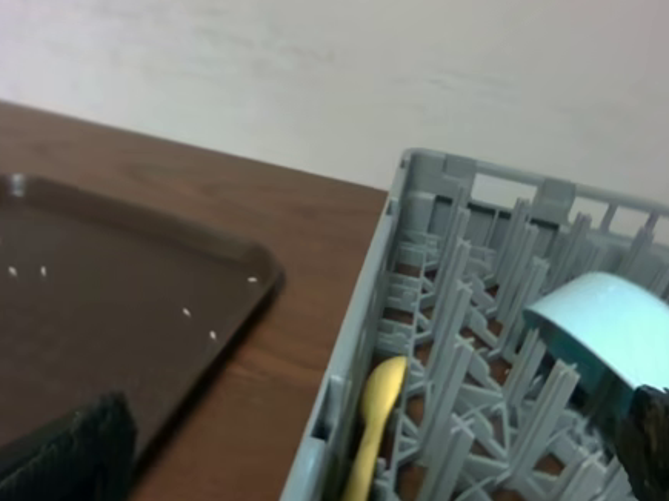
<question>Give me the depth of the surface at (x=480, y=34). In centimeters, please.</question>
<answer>50.8 cm</answer>
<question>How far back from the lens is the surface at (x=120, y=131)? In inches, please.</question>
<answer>25.5 in</answer>
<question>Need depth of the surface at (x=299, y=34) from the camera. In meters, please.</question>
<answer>0.551 m</answer>
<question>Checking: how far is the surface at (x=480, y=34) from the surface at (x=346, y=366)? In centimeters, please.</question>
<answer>43.3 cm</answer>
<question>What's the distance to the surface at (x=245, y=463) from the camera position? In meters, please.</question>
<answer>0.275 m</answer>
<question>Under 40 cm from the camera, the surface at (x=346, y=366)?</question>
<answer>yes</answer>
